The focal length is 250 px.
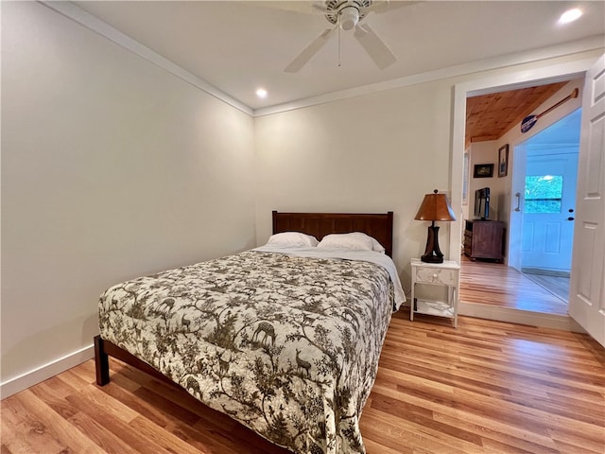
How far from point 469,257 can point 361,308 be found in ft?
16.4

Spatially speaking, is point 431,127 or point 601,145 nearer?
point 601,145

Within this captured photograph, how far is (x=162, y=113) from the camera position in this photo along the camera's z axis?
98.3 inches

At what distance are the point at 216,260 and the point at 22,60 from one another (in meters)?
1.90

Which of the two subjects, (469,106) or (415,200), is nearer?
(415,200)

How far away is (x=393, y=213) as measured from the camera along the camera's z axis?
303 centimetres

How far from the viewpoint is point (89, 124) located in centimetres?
196

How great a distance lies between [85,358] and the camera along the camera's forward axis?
201 centimetres

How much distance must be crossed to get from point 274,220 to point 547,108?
12.7 ft

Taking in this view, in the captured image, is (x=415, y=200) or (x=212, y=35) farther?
(x=415, y=200)

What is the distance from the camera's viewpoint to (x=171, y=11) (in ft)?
6.25

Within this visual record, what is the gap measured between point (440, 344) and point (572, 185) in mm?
4124

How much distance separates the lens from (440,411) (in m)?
1.45

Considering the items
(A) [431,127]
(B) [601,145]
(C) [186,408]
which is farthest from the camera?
(A) [431,127]

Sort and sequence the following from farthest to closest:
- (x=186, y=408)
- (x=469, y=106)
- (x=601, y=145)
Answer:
(x=469, y=106), (x=601, y=145), (x=186, y=408)

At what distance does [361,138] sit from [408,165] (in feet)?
2.20

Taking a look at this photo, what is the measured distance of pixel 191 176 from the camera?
2838mm

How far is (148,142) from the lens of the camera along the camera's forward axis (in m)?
2.38

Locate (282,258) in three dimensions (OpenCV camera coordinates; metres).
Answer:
(-0.20, 0.31, 2.50)

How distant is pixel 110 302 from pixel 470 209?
6592 millimetres

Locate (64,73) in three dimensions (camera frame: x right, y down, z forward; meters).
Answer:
(-1.73, -1.12, 1.83)

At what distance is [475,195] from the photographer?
18.0ft

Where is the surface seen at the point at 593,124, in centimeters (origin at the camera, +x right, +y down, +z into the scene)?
(244, -86, 212)
